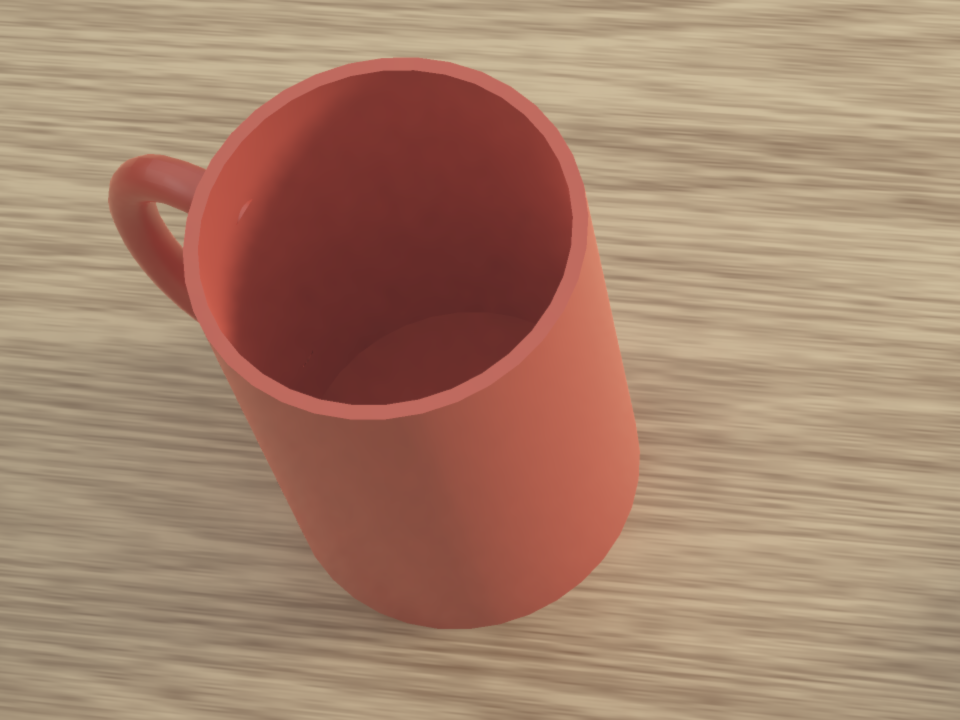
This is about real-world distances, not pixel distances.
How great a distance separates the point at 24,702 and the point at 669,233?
0.183 m

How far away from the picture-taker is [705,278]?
69.4 centimetres

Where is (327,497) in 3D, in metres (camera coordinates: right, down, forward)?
(-0.031, 0.028, 0.610)

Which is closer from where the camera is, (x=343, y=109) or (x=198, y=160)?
(x=343, y=109)

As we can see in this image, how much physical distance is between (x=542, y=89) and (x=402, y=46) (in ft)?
0.123

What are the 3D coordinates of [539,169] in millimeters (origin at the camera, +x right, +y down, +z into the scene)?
(12, -39, 608)

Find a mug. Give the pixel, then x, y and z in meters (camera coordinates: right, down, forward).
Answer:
(404, 297), at (-0.017, -0.014, 0.683)

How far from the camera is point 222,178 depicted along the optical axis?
0.595 m

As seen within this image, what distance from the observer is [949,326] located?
680mm

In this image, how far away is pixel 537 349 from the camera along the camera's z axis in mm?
568

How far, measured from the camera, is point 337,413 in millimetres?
566

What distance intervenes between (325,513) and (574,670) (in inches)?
2.87

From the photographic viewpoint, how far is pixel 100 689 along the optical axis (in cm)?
67.0

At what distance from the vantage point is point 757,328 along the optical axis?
0.686 metres

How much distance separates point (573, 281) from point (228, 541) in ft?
0.473

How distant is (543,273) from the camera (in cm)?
66.0

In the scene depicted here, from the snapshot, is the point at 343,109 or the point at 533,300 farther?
the point at 533,300

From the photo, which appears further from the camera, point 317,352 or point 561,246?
point 317,352
